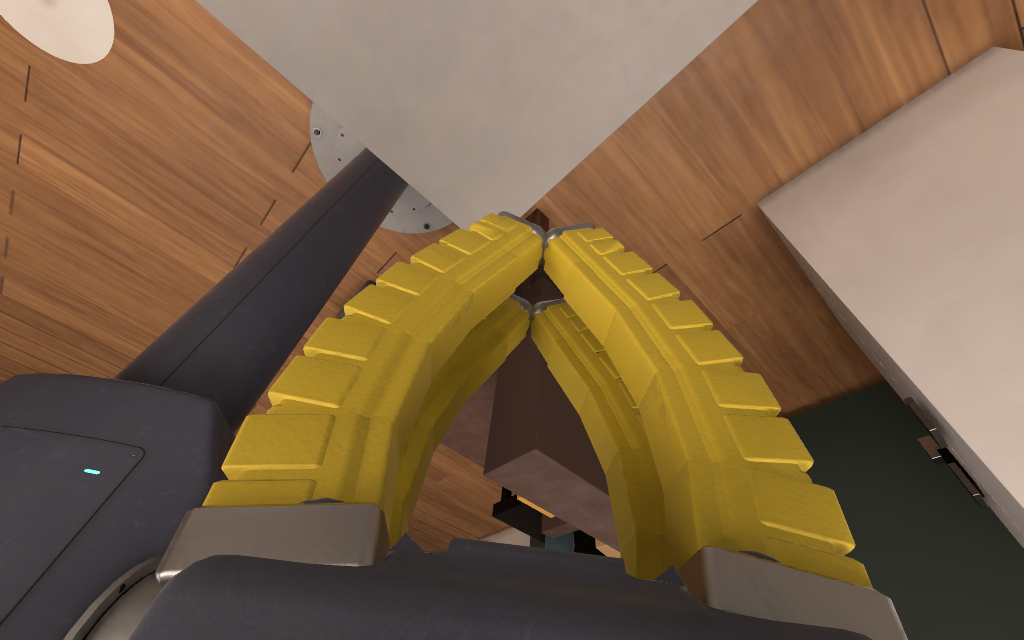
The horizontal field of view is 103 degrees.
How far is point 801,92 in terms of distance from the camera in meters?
1.13

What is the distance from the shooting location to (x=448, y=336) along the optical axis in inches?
3.73

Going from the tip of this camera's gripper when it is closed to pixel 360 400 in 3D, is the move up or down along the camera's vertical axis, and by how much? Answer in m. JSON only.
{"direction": "down", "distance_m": 0.028}

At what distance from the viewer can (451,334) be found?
9.6cm

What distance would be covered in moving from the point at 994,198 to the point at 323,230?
4.369 feet

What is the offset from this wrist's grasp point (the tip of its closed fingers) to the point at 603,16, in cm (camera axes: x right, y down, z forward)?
(9.1, -31.8, 30.6)

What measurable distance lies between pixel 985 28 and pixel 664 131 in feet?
2.49

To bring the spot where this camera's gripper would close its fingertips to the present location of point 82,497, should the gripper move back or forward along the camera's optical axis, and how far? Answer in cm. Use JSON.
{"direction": "forward", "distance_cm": 20.4}

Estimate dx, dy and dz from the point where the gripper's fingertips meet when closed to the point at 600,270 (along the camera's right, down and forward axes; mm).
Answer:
(15, 1, -33)

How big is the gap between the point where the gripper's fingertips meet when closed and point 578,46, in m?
0.45

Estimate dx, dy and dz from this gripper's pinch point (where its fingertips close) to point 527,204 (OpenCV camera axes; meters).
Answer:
(0.014, -0.153, 0.452)

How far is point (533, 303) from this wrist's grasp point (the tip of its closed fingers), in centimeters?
76.5

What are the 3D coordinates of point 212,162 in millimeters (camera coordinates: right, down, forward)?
(-1014, -533, 1396)

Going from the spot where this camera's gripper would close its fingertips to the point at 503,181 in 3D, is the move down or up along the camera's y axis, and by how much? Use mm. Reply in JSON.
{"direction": "up", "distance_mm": 180}

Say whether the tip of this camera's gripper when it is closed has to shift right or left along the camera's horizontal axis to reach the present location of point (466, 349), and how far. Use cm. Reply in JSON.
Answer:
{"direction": "left", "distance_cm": 2.3}

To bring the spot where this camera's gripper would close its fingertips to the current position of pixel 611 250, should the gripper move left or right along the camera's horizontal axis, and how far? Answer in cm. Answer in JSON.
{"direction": "right", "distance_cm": 2.0}

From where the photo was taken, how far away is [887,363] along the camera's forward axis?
0.95 metres

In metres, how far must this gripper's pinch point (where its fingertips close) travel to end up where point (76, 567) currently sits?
0.44

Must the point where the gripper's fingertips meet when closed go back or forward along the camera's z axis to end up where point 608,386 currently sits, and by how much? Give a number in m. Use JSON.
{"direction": "back", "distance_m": 0.025}

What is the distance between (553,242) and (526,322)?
0.109ft
